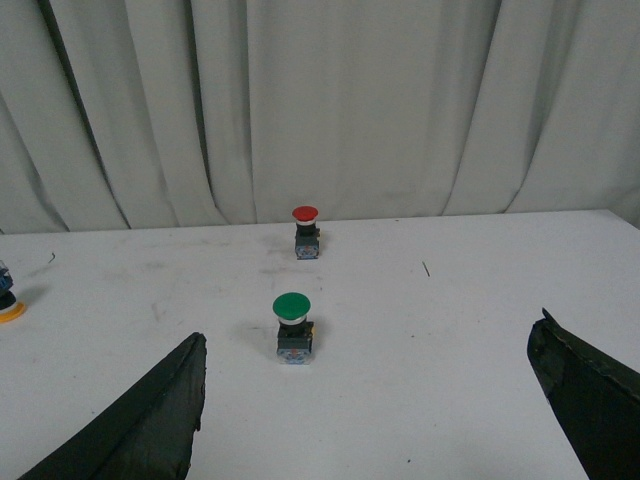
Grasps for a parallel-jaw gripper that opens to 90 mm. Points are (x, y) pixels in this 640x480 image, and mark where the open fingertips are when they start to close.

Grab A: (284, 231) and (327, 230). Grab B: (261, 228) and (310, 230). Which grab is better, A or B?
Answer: A

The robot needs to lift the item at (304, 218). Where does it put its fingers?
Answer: [[281, 230], [331, 230]]

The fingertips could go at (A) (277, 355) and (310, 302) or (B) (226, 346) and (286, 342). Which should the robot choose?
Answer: A

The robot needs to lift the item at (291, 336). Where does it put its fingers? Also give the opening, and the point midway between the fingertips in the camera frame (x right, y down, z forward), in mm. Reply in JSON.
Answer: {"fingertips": [[264, 329], [321, 323]], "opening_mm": 60, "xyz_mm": [-29, 86, 419]}

